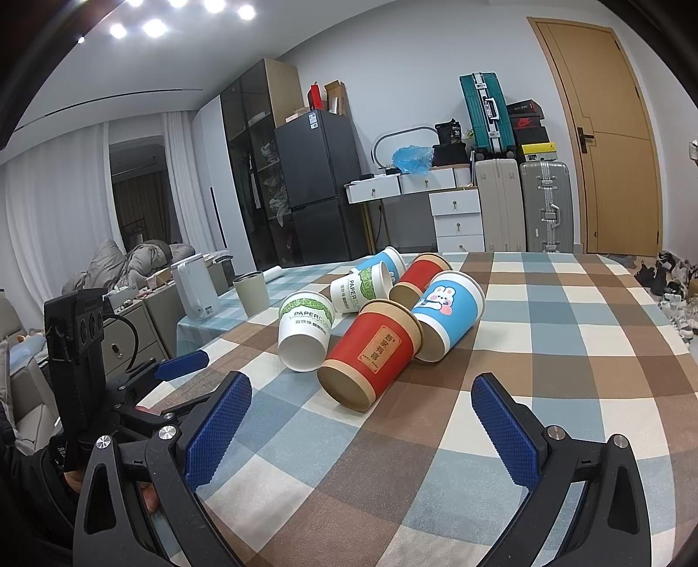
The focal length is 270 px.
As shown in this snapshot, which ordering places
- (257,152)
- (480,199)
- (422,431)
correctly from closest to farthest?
1. (422,431)
2. (480,199)
3. (257,152)

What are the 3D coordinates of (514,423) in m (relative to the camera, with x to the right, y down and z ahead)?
(0.050, 0.040, 0.069)

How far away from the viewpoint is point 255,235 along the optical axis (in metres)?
3.55

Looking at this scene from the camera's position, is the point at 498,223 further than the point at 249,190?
No

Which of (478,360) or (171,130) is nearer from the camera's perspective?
(478,360)

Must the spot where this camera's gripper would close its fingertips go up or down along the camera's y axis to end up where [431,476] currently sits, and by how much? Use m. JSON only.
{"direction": "down", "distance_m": 0.089}

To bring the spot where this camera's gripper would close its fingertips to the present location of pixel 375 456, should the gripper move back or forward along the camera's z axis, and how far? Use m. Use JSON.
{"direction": "forward", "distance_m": 0.054}

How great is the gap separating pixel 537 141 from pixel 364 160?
1870mm

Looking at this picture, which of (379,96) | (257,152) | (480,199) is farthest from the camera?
(257,152)

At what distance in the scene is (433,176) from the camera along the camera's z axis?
189.6 cm

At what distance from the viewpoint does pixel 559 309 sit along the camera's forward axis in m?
0.31

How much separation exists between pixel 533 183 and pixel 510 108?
31.47 inches

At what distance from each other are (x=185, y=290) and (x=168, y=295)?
261 millimetres

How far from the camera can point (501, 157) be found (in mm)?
1659

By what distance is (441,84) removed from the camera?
1.98 meters

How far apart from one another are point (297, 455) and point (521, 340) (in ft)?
0.90

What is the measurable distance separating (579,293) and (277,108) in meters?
3.48

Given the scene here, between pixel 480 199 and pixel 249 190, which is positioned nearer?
pixel 480 199

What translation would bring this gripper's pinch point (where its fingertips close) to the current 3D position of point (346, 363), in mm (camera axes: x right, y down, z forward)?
(-11, 16, 86)

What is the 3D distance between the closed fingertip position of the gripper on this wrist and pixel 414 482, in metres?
0.10

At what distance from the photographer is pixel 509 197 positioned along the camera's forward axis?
1.67m

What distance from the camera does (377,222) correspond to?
286.6 centimetres

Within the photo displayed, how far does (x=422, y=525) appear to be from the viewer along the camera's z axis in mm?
120

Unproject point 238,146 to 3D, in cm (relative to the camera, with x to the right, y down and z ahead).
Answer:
(-170.4, -217.3, 306.3)

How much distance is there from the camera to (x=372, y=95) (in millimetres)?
2381

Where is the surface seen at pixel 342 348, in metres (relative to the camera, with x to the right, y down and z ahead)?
(-0.014, 0.042, 0.227)

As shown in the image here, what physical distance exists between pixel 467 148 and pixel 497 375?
7.239 feet
